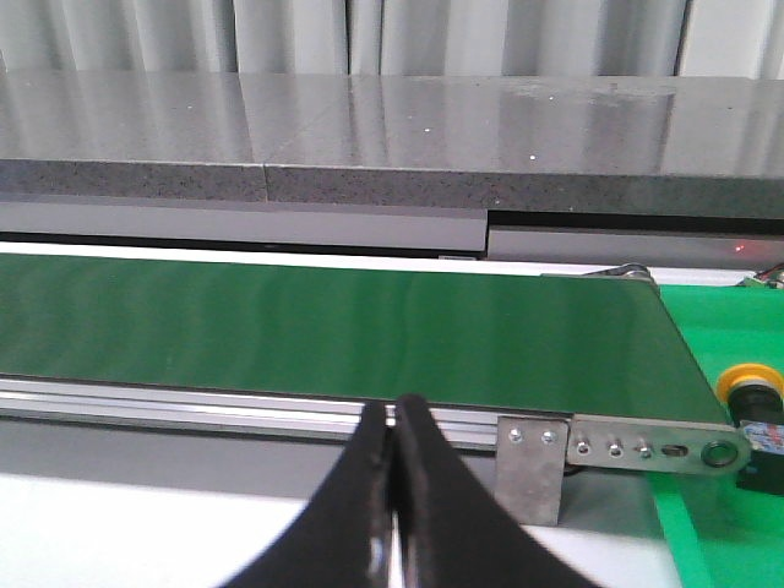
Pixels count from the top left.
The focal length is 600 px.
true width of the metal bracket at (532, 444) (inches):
1.3
